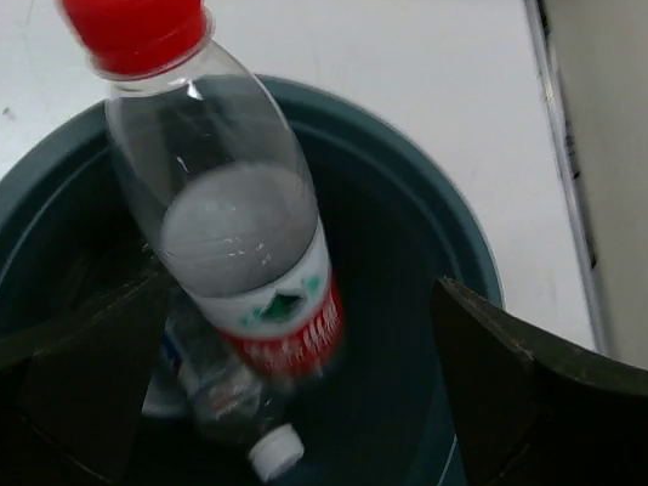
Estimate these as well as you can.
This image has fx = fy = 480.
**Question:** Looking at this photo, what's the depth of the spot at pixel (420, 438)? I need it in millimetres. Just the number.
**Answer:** 248

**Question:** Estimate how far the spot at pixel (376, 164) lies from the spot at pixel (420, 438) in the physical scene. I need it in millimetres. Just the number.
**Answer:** 143

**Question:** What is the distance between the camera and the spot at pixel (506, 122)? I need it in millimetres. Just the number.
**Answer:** 577

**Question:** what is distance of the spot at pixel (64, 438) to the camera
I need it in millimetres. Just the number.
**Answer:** 91

